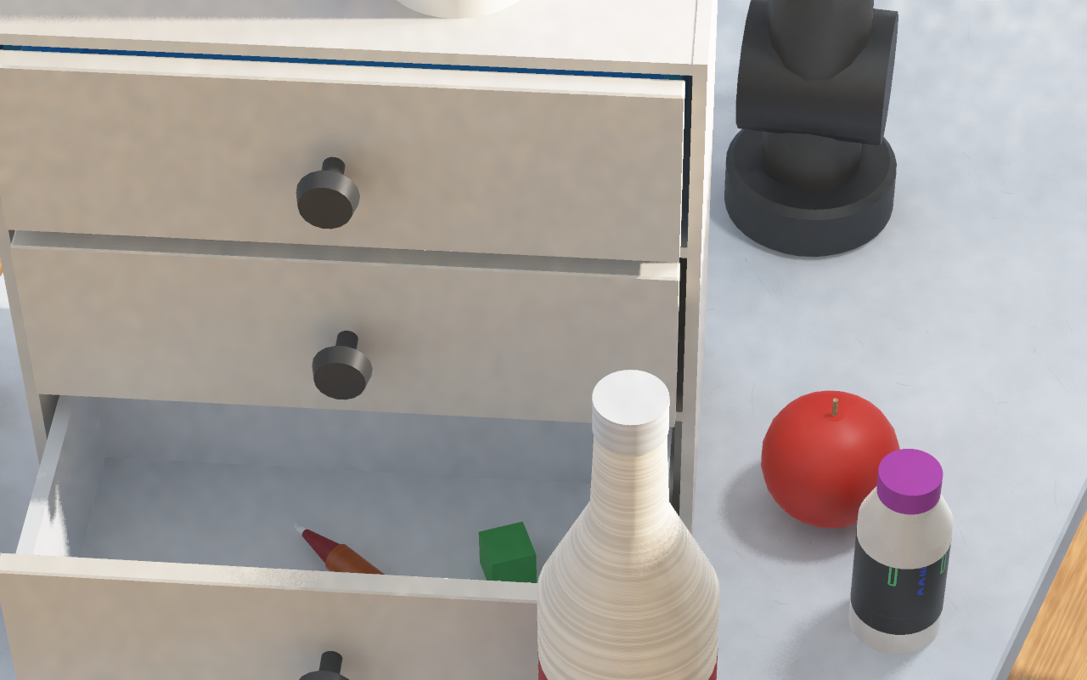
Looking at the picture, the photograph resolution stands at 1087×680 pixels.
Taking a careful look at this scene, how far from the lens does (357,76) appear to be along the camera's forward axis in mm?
1283

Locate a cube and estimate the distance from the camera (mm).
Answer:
(508, 554), 1466 mm

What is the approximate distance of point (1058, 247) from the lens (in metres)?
1.664

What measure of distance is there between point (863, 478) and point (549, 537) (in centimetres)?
15.9

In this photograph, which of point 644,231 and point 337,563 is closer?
point 644,231

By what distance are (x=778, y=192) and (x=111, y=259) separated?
1.417 ft

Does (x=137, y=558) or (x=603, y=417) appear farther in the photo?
(x=137, y=558)

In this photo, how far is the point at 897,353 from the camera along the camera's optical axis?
63.27 inches

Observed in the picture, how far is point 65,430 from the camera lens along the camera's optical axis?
4.771ft

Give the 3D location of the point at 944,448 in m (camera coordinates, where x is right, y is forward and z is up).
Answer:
(0.208, 1.557, -0.056)

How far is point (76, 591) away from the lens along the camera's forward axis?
1.372 m

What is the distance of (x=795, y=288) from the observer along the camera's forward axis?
5.392 feet

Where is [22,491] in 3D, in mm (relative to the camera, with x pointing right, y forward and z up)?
(-267, 1543, -78)

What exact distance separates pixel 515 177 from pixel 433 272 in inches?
2.79

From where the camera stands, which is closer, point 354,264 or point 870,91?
point 354,264

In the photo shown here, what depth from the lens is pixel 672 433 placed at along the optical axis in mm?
1453

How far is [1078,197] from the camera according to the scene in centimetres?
169.4

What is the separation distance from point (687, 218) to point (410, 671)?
24.6 centimetres
